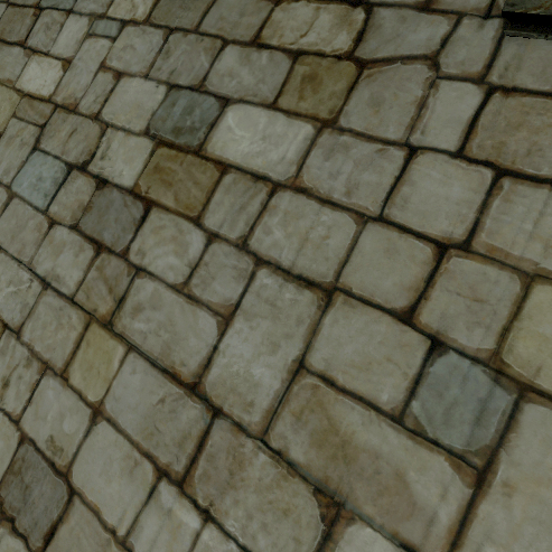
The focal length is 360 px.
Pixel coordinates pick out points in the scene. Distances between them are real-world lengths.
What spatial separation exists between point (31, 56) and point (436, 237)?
3.26 meters

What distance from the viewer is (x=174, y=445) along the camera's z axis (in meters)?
1.65

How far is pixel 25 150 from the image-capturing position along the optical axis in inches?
98.6

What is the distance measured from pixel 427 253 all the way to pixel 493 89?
0.76 metres

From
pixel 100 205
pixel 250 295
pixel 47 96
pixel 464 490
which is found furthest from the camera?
pixel 47 96

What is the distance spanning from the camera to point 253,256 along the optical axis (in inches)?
66.9

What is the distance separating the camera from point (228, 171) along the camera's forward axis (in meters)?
1.83

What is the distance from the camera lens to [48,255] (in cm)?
220

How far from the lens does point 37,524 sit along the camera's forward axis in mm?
1846

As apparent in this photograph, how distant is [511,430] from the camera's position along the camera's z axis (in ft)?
4.02

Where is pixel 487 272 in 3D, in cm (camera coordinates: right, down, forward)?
(79, -2, 132)

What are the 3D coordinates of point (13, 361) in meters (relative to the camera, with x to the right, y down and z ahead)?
(-1.52, 0.49, 2.13)

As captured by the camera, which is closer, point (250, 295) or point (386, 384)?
point (386, 384)

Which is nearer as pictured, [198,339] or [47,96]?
[198,339]

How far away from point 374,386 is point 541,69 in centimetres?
142

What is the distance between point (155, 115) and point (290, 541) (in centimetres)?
222

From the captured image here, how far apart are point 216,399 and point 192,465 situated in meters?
0.30

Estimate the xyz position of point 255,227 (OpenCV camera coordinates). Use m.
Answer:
(-0.10, -0.23, 1.71)

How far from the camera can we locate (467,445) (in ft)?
4.13

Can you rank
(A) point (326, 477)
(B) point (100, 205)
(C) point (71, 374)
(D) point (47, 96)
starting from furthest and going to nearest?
(D) point (47, 96)
(B) point (100, 205)
(C) point (71, 374)
(A) point (326, 477)

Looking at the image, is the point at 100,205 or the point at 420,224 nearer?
the point at 420,224

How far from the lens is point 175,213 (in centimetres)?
190

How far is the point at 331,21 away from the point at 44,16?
248 cm
